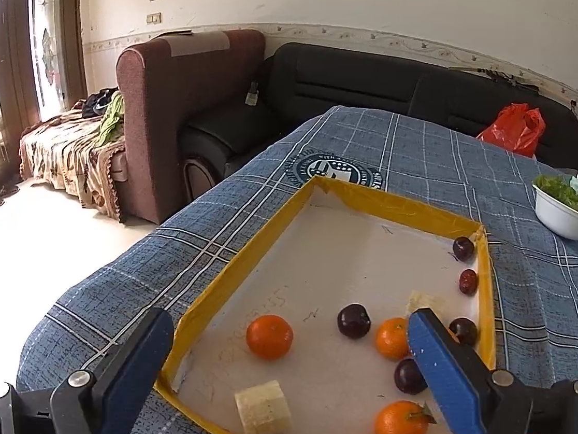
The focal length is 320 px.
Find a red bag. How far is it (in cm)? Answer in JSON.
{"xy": [518, 126], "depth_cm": 97.4}
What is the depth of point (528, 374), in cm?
21.6
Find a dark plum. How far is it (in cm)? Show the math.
Position in the image: (354, 321)
Endpoints: (338, 329), (368, 314)
Size in pixels = √((368 − 338)² + (329 − 314)²) = 34 px
Physical size ≈ 2.7 cm
Depth = focal length × physical size / size in pixels = 320 × 2.7 / 34 = 25.4 cm
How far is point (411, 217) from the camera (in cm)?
38.2
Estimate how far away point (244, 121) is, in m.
1.464
